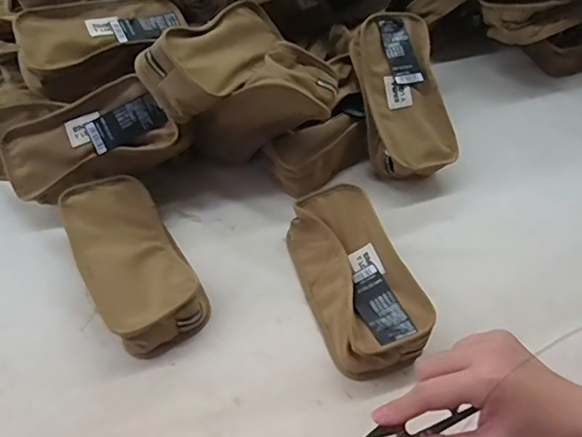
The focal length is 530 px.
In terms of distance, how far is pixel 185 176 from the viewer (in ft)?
2.04

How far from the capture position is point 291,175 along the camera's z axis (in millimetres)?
587

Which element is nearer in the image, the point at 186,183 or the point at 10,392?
the point at 10,392

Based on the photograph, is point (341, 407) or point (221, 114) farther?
point (221, 114)

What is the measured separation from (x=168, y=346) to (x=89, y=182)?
194mm

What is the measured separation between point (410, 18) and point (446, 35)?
0.31m

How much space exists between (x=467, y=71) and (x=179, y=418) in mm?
595

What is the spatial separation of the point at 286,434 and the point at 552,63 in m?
0.65

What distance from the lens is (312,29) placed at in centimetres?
69.4

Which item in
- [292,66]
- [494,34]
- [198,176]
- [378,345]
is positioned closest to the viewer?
[378,345]

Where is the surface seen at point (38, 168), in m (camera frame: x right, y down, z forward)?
(-0.266, -0.053, 0.565)

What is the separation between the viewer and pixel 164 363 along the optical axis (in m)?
0.48

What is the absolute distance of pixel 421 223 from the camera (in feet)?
1.90

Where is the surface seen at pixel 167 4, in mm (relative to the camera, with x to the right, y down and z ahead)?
(-154, -267, 654)

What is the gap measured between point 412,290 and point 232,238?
205 mm

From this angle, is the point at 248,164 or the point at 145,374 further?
the point at 248,164

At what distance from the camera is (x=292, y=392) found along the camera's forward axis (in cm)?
46.5

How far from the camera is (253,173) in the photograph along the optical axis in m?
0.63

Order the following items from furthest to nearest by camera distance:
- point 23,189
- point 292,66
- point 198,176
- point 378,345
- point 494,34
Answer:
point 494,34 > point 198,176 > point 23,189 > point 292,66 > point 378,345

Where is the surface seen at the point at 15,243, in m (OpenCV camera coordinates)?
(-0.290, 0.025, 0.571)

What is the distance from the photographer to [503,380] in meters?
0.33

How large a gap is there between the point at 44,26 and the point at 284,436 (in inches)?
19.51

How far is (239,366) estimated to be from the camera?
1.582 ft
